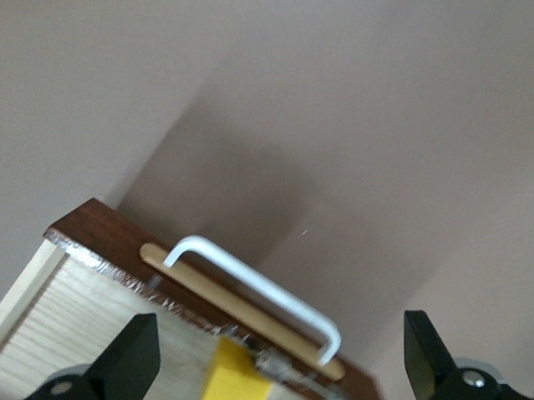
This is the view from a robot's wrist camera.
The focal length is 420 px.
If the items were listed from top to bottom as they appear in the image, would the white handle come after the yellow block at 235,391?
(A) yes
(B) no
(B)

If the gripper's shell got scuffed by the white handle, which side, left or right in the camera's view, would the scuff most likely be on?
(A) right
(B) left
(B)

